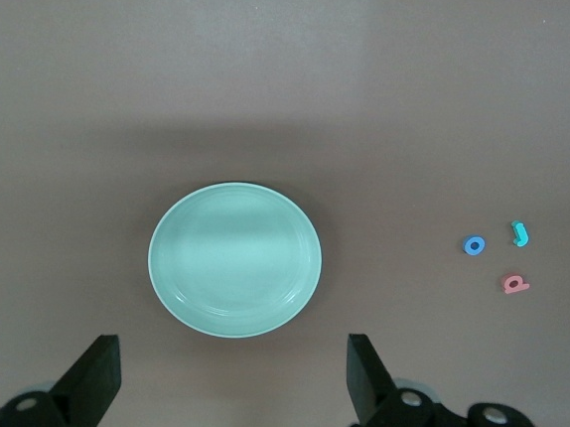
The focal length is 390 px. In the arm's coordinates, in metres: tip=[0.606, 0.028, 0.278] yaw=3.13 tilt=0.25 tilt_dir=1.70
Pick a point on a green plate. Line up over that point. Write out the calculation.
Green plate: pixel (234, 259)
Where the gripper would land: (239, 168)
Gap right in the picture ≈ -0.011 m
Gap up in the picture ≈ -0.110 m
Picture right, in the arm's axes = (cos(yaw), sin(yaw)) = (cos(3.13), sin(3.13)) = (-1.000, 0.012)
Picture up, in the arm's axes = (-sin(yaw), cos(yaw)) = (-0.012, -1.000)
Move = gap right × picture right + gap up × picture up = -0.011 × (-1.000, 0.012) + (-0.110) × (-0.012, -1.000) = (0.012, 0.110) m
Target = tip + move = (0.606, 0.028) + (0.012, 0.110) = (0.618, 0.138) m
Length of the move = √(0.012² + 0.110²) = 0.111 m
Lined up before the move (within 0.02 m)? 0.111 ≥ 0.02, so no
